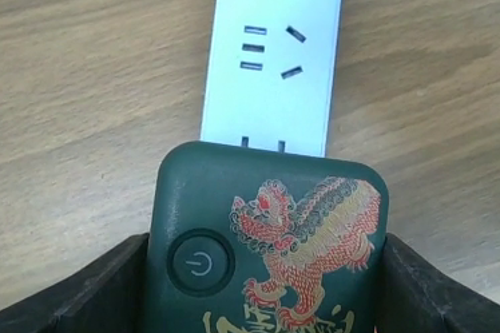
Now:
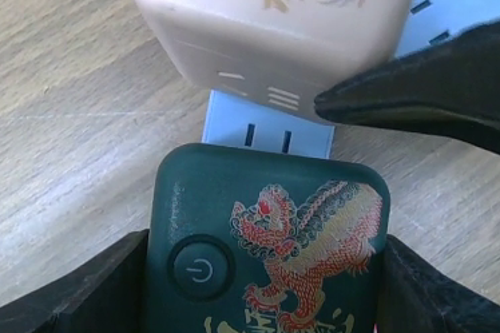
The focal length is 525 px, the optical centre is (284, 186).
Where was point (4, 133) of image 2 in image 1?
hidden
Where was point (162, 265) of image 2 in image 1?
moved
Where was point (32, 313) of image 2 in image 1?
on the gripper
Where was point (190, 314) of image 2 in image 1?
moved
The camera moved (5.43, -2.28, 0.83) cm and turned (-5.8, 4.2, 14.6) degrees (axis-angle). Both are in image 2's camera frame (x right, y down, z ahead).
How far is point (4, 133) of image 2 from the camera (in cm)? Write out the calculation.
Match in image 1: hidden, so can't triangulate
Depth by eye ≈ 19.5 cm
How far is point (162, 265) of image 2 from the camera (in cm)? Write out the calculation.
Match in image 1: it moved, so can't triangulate
Depth by eye ≈ 11.9 cm
